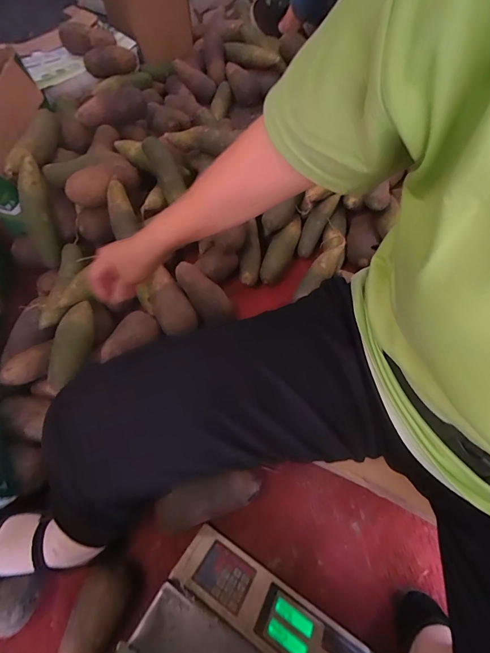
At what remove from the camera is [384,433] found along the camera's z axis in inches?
14.37

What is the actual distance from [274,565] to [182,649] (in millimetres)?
177

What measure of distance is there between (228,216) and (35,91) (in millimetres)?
826

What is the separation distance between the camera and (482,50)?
0.15 m

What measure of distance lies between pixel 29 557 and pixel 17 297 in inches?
22.96

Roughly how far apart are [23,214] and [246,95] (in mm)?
772

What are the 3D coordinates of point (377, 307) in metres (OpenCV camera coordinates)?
(0.119, -0.017, 0.305)

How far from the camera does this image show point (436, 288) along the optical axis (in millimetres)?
210

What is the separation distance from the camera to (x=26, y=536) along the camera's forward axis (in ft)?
1.56

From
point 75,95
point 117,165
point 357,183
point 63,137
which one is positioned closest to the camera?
point 357,183

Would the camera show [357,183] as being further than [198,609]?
No

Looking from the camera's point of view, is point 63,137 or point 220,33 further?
point 220,33

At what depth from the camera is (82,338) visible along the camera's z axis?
2.051 ft

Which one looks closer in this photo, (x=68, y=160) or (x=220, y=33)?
(x=68, y=160)

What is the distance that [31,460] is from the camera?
1.870 feet

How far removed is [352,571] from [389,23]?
67.7 cm

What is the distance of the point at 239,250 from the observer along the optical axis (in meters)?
0.74

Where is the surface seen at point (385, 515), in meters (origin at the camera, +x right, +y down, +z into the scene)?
(0.239, 0.323, 0.578)

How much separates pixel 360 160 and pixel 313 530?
560mm

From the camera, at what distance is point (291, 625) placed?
1.573 feet

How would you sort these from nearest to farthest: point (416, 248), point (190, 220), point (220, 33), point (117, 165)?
point (416, 248)
point (190, 220)
point (117, 165)
point (220, 33)

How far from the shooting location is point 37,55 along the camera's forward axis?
104.6cm

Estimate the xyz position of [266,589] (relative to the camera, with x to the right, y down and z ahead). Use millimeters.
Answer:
(32, 391, 502)
